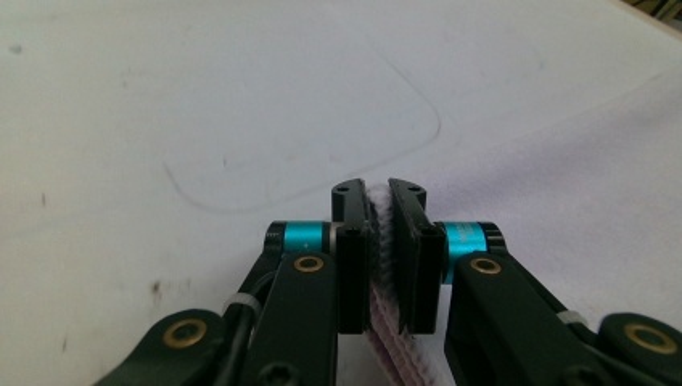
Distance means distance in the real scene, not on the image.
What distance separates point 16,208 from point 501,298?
15.9cm

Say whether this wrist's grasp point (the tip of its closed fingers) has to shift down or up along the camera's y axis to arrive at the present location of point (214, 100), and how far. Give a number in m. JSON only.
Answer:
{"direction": "up", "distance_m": 0.054}

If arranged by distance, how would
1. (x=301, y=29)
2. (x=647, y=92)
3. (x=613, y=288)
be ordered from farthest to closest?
1. (x=647, y=92)
2. (x=301, y=29)
3. (x=613, y=288)

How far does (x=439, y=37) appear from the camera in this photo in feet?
0.86

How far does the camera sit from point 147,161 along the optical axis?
0.483 ft

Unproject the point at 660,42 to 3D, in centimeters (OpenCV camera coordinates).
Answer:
(31.2, -14.7, 34.0)

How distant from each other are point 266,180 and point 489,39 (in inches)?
8.98

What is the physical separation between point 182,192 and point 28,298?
57 mm

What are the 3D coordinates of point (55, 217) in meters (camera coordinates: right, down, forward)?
(-0.103, 0.009, 0.125)

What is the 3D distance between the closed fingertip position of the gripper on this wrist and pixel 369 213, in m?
0.02

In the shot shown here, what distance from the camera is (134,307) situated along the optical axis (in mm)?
112

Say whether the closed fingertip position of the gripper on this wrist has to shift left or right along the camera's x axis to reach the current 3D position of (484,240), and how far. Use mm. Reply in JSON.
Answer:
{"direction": "right", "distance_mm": 24}

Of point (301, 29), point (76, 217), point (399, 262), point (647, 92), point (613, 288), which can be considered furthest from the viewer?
point (647, 92)

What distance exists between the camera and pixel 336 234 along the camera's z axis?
0.260 ft

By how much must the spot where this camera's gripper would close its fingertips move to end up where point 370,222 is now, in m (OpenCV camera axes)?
(-0.002, 0.000, -0.025)

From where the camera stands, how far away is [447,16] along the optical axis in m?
0.29

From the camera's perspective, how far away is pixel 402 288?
8.7 centimetres

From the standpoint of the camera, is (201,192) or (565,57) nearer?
(201,192)

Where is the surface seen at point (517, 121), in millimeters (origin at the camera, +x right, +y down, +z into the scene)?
(108, -44, 214)

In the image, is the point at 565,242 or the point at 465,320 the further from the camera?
the point at 565,242

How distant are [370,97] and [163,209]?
12.6 centimetres

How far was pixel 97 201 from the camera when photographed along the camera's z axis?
132 mm

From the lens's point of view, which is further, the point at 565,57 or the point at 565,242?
the point at 565,57

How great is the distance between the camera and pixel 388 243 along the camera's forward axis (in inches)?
3.77

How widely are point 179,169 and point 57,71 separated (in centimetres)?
9.0

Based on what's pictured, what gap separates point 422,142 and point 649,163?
14.8 centimetres

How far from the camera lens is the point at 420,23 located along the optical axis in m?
0.27
